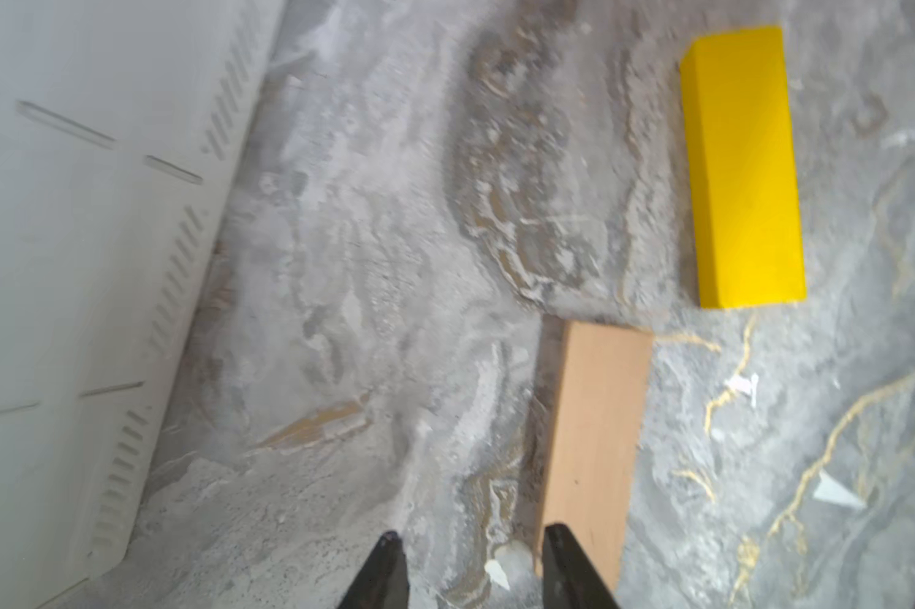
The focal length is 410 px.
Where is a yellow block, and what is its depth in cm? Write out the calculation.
Position in the image: (749, 244)
Opposite edges: (729, 33), (753, 305)
Size in pixels = √((753 - 729)² + (305 - 33)²) = 273 px
Actual size ≈ 9.0 cm
Depth = focal length · actual size / size in pixels = 410 · 9.0 / 273 = 13.5 cm
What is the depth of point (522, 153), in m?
0.166
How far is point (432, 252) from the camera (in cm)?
16.9
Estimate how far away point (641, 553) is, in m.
0.161
